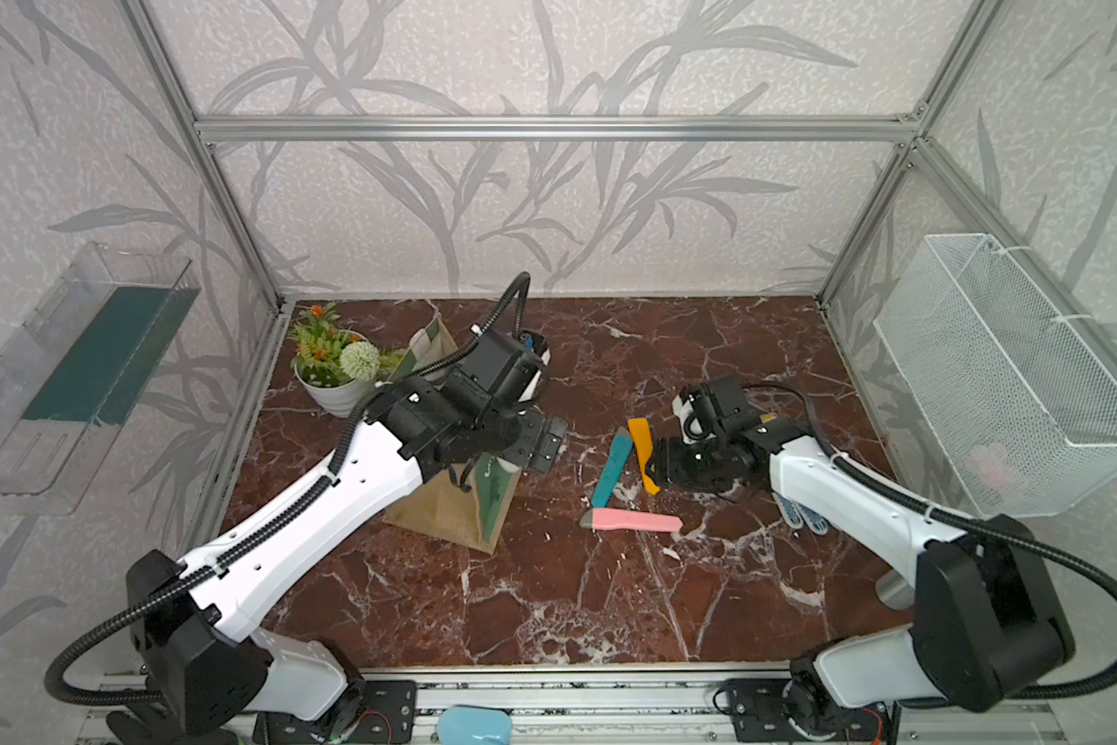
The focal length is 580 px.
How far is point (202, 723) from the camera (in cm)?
42.6
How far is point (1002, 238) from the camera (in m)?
0.795
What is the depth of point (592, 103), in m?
0.953
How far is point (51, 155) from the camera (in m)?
0.702
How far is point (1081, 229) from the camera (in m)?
0.714
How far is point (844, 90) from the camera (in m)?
0.936
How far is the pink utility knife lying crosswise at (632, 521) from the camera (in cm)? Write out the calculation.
Opposite edges: (583, 517), (681, 525)
Actual size ≈ 15.4 cm
Apparent size = sqrt((681 - 583)^2 + (525 - 517)^2) = 98 px
Distance = focal length * actual size / apparent size = 580 * 15.4 / 98 = 91.1 cm
